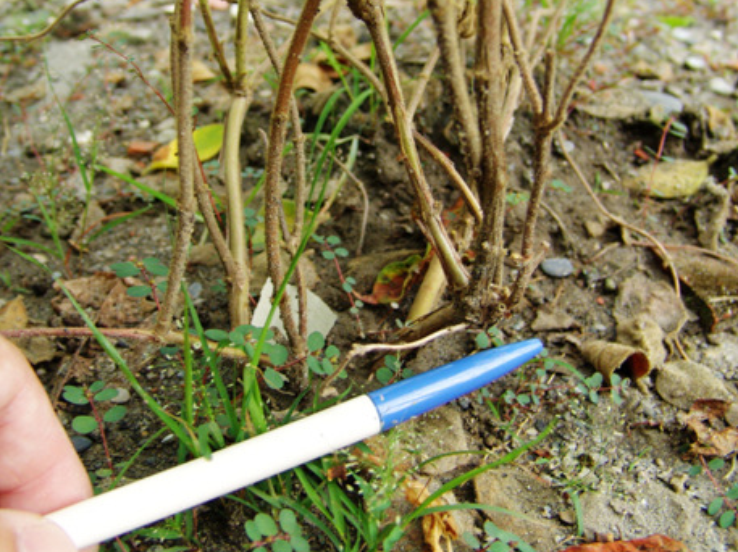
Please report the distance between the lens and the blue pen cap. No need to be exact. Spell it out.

twenty-seven centimetres

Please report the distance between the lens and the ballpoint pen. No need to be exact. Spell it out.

twenty-five centimetres

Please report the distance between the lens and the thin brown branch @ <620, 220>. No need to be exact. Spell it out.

thirty-four centimetres

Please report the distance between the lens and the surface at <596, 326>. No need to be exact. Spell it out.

thirty-two centimetres

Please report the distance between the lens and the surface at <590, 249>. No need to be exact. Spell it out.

thirty-four centimetres

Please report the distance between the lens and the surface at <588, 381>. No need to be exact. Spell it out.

twenty-nine centimetres

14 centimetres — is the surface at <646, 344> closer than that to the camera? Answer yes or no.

no

